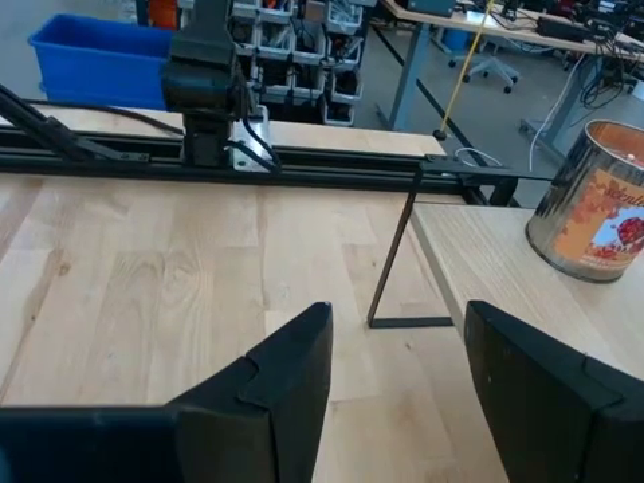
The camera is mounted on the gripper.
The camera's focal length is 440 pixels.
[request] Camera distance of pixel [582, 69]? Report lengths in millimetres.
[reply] 2560 millimetres
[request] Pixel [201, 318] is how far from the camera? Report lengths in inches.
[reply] 16.0 inches
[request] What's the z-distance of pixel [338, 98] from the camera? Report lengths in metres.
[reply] 2.250 metres
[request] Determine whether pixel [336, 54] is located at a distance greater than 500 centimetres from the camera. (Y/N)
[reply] N
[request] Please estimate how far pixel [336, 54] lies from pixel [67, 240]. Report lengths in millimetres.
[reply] 1955 millimetres
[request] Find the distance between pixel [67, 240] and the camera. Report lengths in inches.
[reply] 18.0 inches
